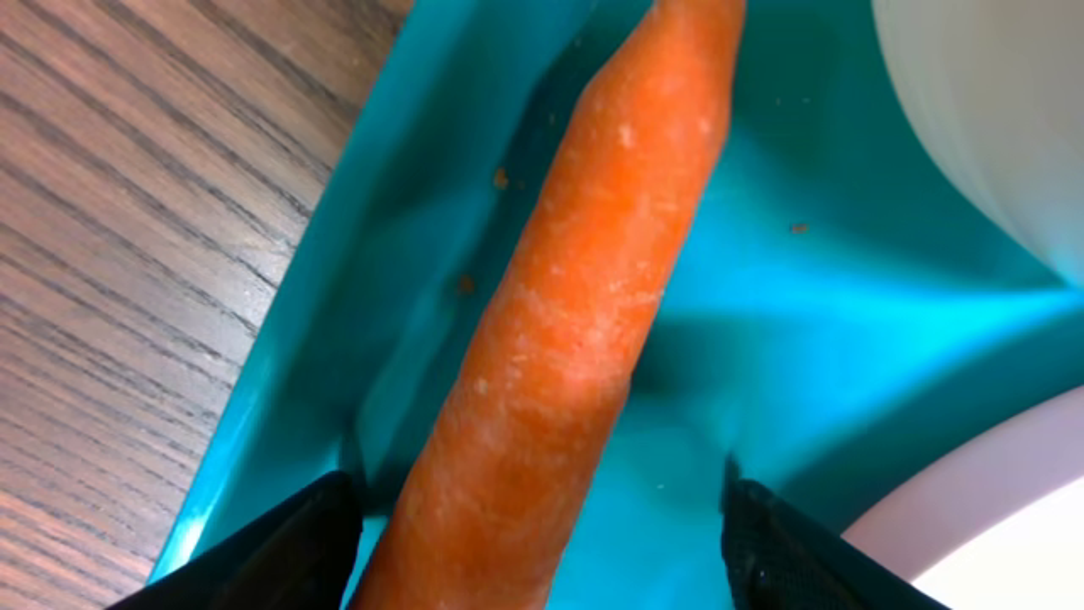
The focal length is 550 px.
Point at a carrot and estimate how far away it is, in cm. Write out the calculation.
Pixel: (468, 551)
Edge pixels: (501, 283), (640, 346)
Apparent size = sqrt((640 - 501)^2 + (346 - 283)^2) = 153 px
Physical size ≈ 1.9 cm
Depth = focal length * physical size / apparent size = 550 * 1.9 / 153 = 6.8 cm
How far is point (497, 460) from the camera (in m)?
0.07
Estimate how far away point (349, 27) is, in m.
0.07
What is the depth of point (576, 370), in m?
0.07
